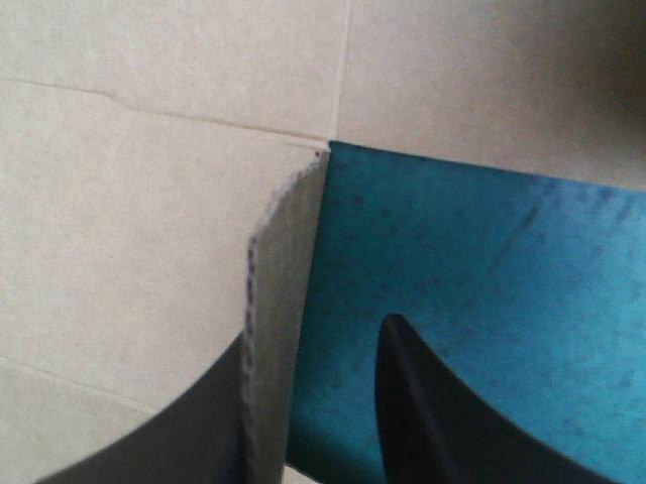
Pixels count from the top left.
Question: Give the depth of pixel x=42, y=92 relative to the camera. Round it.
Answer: ~18 centimeters

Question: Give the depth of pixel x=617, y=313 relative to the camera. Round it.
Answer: ~13 centimeters

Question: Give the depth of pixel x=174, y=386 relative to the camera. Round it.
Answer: ~18 centimeters

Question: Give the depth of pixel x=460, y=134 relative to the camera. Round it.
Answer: ~14 centimeters

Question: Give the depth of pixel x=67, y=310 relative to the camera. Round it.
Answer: ~19 centimeters

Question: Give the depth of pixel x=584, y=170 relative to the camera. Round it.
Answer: ~13 centimeters

